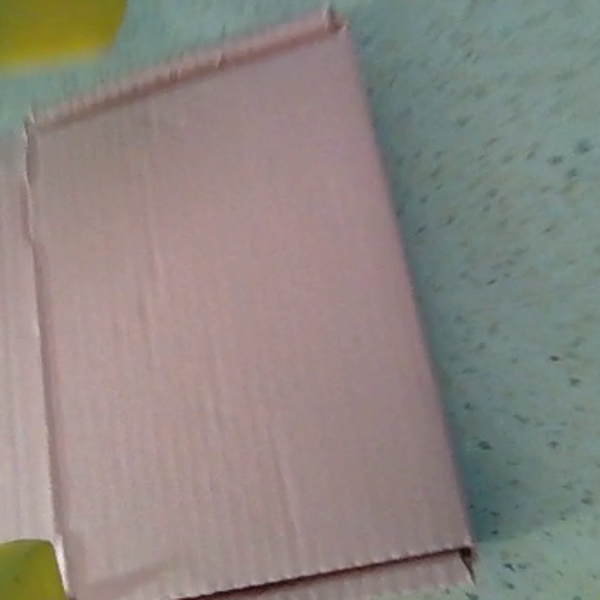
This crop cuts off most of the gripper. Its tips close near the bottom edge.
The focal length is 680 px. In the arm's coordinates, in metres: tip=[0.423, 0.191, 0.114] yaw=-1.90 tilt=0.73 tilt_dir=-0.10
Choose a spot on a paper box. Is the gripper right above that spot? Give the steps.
Paper box: pixel (182, 388)
Spot straight below the gripper: (388, 541)
Error right in the picture ≈ -0.052 m
Error up in the picture ≈ 0.038 m
Picture right, in the arm's axes = (cos(yaw), sin(yaw)) = (cos(-1.90), sin(-1.90)) = (-0.323, -0.946)
Picture up, in the arm's axes = (-sin(yaw), cos(yaw)) = (0.946, -0.323)
Move = error right · picture right + error up · picture up = -0.052 · (-0.323, -0.946) + 0.038 · (0.946, -0.323) = (0.053, 0.037) m
Goal = tip + move = (0.423, 0.191) + (0.053, 0.037) = (0.476, 0.228) m
Length of the move = √(0.053² + 0.037²) = 0.065 m
Lined up (within 0.02 m)? 0.065 ≥ 0.02, so no
